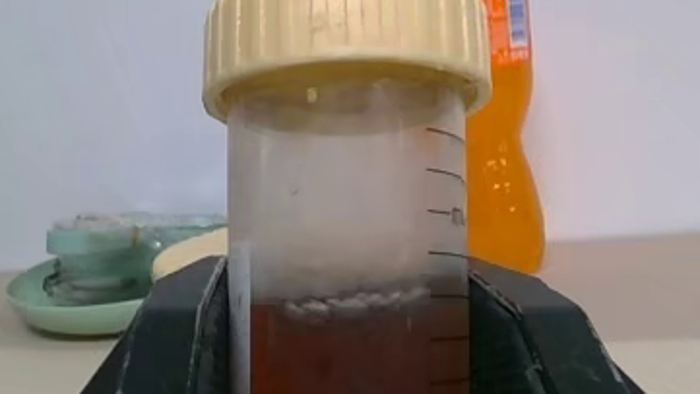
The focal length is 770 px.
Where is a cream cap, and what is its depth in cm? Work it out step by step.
Location: (394, 18)
Edge pixels: (206, 40), (485, 32)
Apparent size = √((485 - 206)² + (40 - 32)²) = 279 px
True size ≈ 3.1 cm
Depth = focal length × true size / apparent size = 770 × 3.1 / 279 = 8.6 cm
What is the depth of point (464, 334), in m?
0.08
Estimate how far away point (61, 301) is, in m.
0.52
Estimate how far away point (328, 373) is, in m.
0.08
